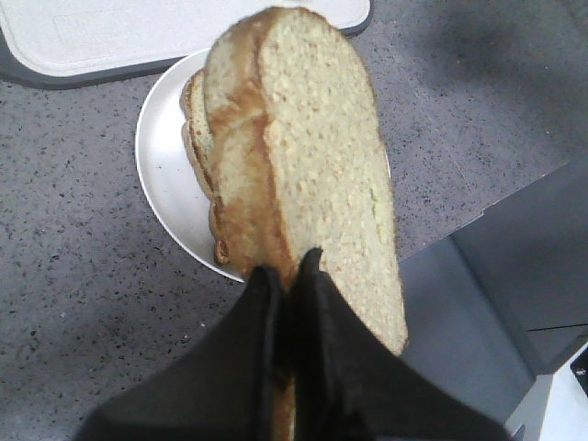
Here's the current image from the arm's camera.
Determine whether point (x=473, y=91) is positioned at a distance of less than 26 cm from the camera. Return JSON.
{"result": false}
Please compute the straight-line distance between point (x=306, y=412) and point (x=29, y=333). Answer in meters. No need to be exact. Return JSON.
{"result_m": 0.21}
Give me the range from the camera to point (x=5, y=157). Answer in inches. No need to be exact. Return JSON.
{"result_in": 11}
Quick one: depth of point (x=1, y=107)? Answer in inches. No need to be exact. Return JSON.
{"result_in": 11}
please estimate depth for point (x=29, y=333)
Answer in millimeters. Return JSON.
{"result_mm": 242}
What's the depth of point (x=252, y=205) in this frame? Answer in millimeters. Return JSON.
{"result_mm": 119}
